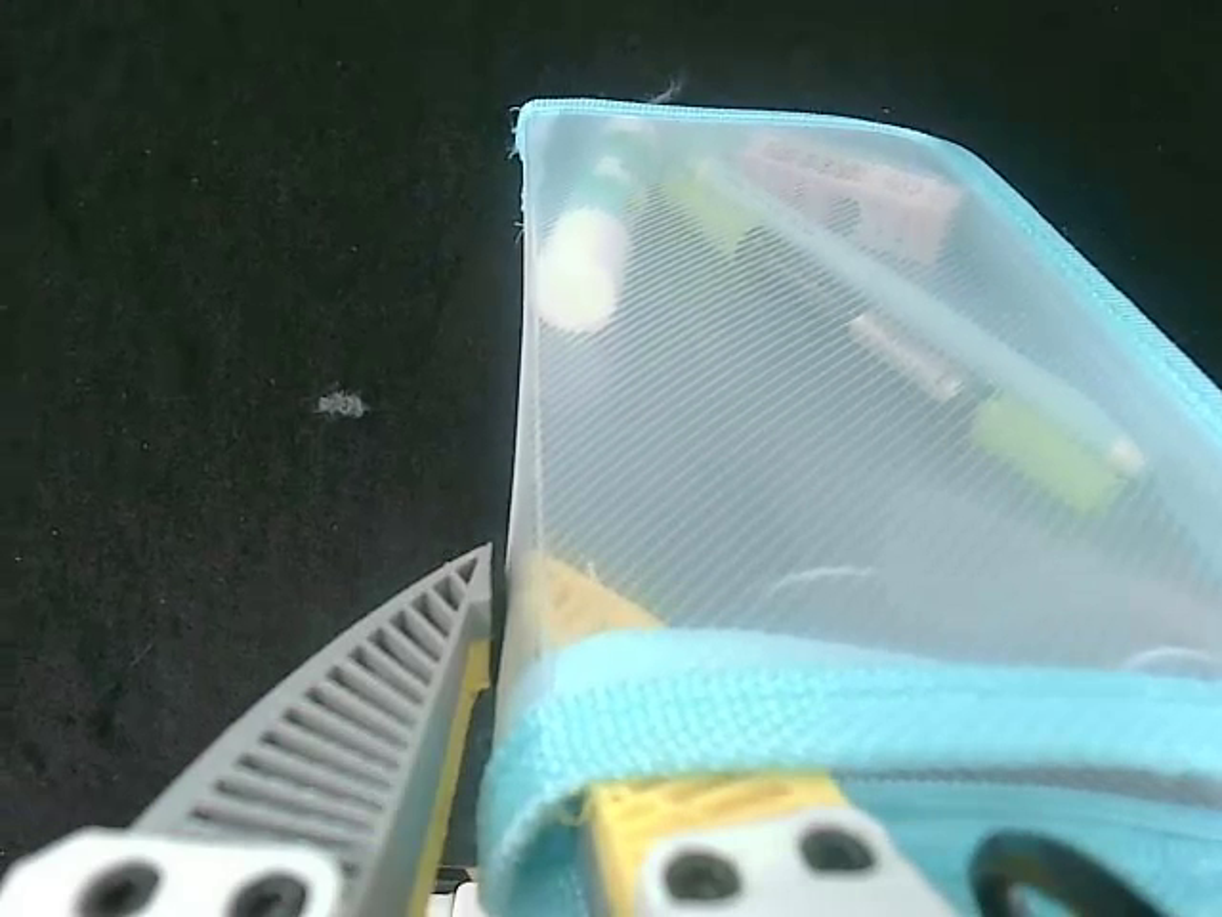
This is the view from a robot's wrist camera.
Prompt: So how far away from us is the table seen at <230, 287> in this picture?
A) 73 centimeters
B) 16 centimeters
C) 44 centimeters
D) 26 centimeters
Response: D)

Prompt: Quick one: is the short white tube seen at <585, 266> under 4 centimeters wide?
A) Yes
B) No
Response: A)

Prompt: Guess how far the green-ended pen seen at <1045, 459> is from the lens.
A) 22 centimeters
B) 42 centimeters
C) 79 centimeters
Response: A)

